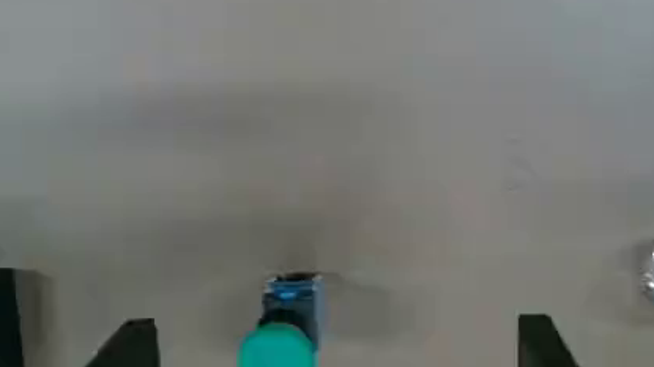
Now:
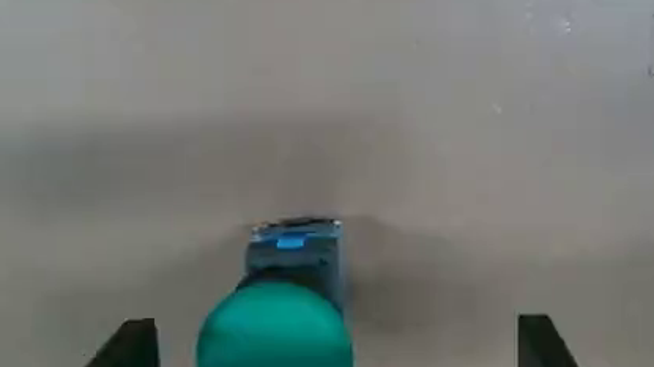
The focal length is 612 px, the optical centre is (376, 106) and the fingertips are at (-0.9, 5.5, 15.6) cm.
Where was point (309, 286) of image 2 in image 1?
[299, 325]
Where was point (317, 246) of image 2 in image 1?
[303, 297]
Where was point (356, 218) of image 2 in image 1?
[332, 273]
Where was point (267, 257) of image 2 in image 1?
[275, 302]
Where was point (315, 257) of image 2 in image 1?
[303, 304]
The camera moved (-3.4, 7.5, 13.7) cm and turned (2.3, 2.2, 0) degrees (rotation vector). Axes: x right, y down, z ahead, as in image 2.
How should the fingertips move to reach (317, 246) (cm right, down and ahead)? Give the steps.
Match in image 1: (303, 297)
Lens distortion: small
Corrected for the turn = (303, 297) rotated by (-2.3, -2.2, 0) degrees = (278, 325)
Parallax in y = 325 - 246 = 79 px
Pixels from centre = 325 - 106 = 219 px
Depth = (focal length · move down - pixels from centre · move ahead) / parallax = (612 · 7.5 - 219 · 13.7) / 79 = (4590 - 3000.3) / 79 = 1589.7 / 79 = 20.1 cm
Right of the camera = (x - centre x) · depth / focal length = (317 - 376) · 20.1 / 612 = -1.9 cm
Down from the camera = (y - centre y) · depth / focal length = (246 - 106) · 20.1 / 612 = 4.6 cm
From the fingertips = (right, down, depth) - fingertips = (-1.9, 4.6, 20.1) - (-0.9, 5.5, 15.6) = (-1.0, -0.9, 4.5) cm
Between the fingers? no
